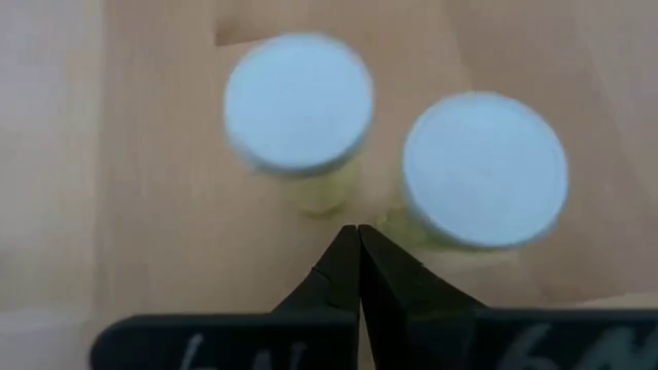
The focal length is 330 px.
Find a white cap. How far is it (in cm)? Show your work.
Pixel: (485, 170)
Opposite edges: (403, 170), (567, 170)
Size in pixels = 567 - 403 = 164 px
Physical size ≈ 2.6 cm
Distance = focal length * physical size / size in pixels = 330 * 2.6 / 164 = 5.2 cm
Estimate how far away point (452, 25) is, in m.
0.134
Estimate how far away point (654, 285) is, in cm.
10.6
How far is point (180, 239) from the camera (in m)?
0.114
